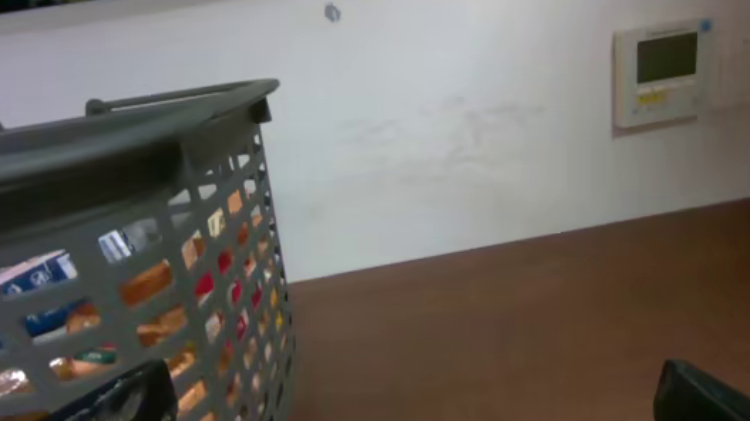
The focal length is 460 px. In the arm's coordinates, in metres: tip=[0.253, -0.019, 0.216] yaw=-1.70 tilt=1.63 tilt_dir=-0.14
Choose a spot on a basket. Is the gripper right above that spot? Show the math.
Basket: at (128, 270)
Going straight down, the gripper lands: below the image
Offset right in the image ≈ -0.127 m
Offset up in the image ≈ 0.096 m
Image right, in the arm's axes = (cos(yaw), sin(yaw)) = (cos(-1.70), sin(-1.70)) = (-0.129, -0.992)
Image up, in the arm's axes = (-sin(yaw), cos(yaw)) = (0.992, -0.129)
Move = offset right * image right + offset up * image up = -0.127 * (-0.129, -0.992) + 0.096 * (0.992, -0.129) = (0.112, 0.114) m
Target = tip + move = (0.253, -0.019) + (0.112, 0.114) = (0.365, 0.095) m
Distance to move = sqrt(0.112^2 + 0.114^2) = 0.160 m
Lined up (within 0.02 m)? 0.160 >= 0.02, so no
